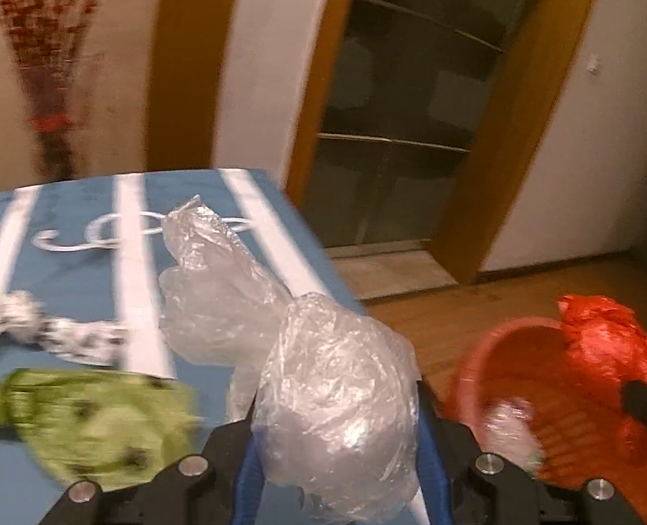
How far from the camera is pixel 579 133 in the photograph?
1.440m

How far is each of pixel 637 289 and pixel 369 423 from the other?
3.514 metres

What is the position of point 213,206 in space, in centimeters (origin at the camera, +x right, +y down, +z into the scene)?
(-11.5, -6.0, 38.8)

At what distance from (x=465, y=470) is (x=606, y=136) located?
7.250ft

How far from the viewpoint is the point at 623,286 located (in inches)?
92.54

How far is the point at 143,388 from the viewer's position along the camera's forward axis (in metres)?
0.193

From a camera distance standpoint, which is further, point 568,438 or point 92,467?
point 568,438

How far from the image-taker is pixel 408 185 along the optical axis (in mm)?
1610

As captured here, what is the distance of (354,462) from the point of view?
0.079 metres

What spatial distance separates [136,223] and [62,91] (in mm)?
261

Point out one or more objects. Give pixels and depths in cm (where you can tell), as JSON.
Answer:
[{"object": "green wrapper", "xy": [52, 423], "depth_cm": 15.3}, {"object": "white patterned scrap", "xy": [27, 330], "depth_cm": 19.3}, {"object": "crumpled clear plastic bag", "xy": [339, 398]}]

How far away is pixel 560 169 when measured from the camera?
5.062ft

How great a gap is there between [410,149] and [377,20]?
56.6cm

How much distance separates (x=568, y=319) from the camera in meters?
0.204

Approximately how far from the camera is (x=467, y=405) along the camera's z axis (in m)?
0.252

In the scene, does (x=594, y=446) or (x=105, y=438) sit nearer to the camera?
(x=105, y=438)

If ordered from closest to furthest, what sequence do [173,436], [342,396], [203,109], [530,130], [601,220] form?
[342,396] < [173,436] < [203,109] < [530,130] < [601,220]

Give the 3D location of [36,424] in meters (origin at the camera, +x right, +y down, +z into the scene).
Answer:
(-0.154, 0.080, 0.147)
